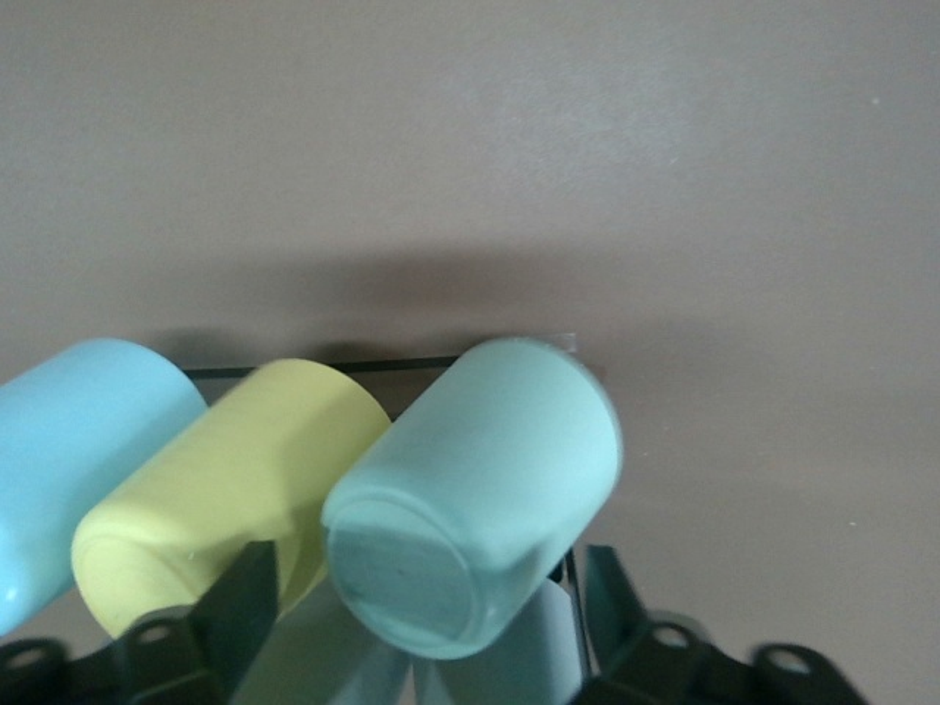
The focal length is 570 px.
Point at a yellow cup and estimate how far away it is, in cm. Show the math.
Pixel: (235, 470)
Endpoints: (174, 440), (307, 593)
Size in the image = √((307 - 174)² + (593 - 440)²) = 203 px
Physical size ≈ 6.3 cm
Distance = focal length × physical size / size in the image = 570 × 6.3 / 203 = 17.7 cm
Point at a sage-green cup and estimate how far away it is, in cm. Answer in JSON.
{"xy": [470, 494], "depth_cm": 13.9}
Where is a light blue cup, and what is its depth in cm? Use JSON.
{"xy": [88, 439], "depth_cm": 18.1}
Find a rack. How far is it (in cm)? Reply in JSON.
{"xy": [367, 364], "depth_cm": 29.6}
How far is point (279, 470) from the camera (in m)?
0.173
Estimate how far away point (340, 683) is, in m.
0.181
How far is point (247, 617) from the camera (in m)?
0.127
